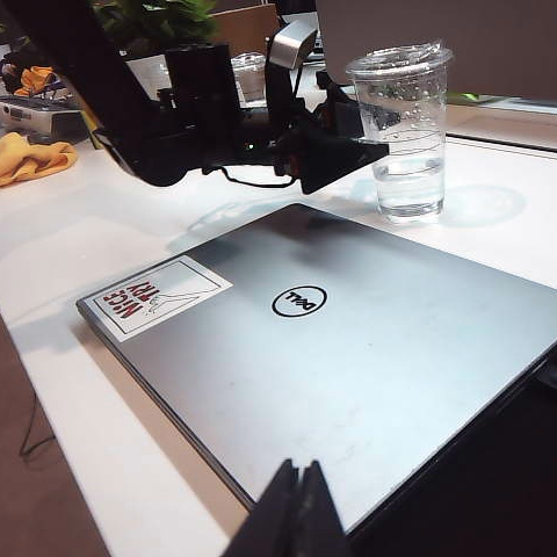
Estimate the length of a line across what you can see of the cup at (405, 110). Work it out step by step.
True span ≈ 15.6 cm
Opposite edges: (397, 48), (420, 219)
Span in pixels = √((420 - 397)² + (219 - 48)²) = 173 px
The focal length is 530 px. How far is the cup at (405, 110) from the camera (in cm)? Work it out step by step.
Depth = focal length × true span / span in pixels = 530 × 15.6 / 173 = 47.8 cm
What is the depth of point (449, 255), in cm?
40.2
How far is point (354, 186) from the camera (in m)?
0.619
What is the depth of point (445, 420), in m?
0.263
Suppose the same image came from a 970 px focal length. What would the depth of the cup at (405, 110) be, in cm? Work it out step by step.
Depth = focal length × true span / span in pixels = 970 × 15.6 / 173 = 87.5 cm
